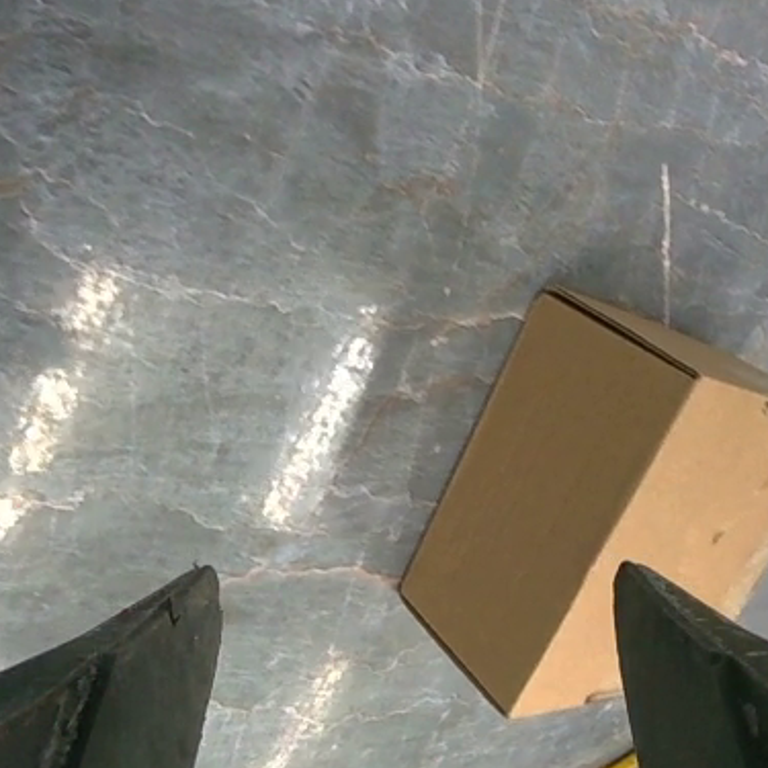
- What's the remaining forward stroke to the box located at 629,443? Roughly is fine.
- About 2 inches.
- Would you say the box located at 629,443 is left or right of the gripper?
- Right.
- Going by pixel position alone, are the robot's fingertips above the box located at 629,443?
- No.
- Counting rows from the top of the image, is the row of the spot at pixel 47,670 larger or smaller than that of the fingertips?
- Larger.
